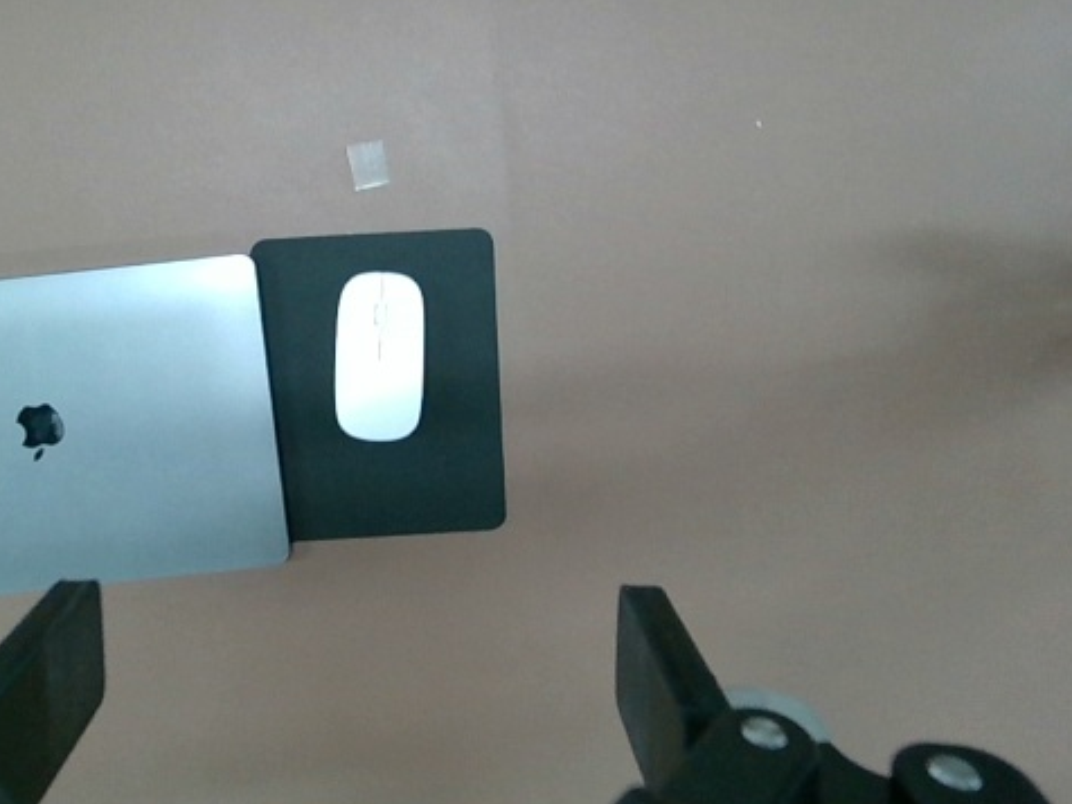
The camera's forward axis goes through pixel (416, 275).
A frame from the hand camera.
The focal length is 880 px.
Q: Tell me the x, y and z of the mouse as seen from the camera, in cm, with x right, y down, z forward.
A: (-2.4, 2.0, 58.5)
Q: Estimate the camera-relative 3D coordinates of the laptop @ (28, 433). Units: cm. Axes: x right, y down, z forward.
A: (-25.8, 10.5, 57.7)
